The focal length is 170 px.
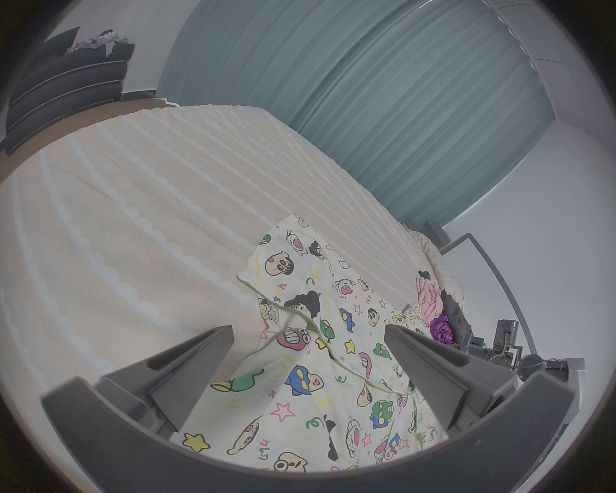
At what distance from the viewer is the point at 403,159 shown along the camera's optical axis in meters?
1.172

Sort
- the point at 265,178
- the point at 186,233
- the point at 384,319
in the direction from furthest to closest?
the point at 265,178, the point at 384,319, the point at 186,233

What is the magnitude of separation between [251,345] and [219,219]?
0.627ft

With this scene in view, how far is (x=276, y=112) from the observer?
1081 millimetres

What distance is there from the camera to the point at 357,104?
0.977 metres

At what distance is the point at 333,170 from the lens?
0.869m

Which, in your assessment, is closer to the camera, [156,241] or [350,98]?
[156,241]

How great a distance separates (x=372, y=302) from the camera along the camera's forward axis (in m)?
0.362

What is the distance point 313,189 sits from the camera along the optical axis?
53.2 cm

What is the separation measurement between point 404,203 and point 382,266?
1222 millimetres

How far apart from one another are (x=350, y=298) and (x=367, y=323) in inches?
2.53

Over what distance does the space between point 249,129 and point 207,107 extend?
20.7 centimetres

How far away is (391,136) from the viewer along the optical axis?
1.082 m

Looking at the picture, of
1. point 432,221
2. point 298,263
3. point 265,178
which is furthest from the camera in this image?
point 432,221

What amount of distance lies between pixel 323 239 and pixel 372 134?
1.221 m

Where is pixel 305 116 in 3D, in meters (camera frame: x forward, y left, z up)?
(1.085, 0.014, 1.006)

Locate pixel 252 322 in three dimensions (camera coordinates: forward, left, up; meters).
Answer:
(0.188, 0.067, -0.094)

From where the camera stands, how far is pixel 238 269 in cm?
21.8

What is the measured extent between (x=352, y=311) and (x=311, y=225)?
0.213 m

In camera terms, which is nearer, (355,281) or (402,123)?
(355,281)

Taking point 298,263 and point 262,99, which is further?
point 262,99

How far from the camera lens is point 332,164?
3.142 ft

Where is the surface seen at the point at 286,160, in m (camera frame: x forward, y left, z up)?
(0.546, 0.074, 0.300)
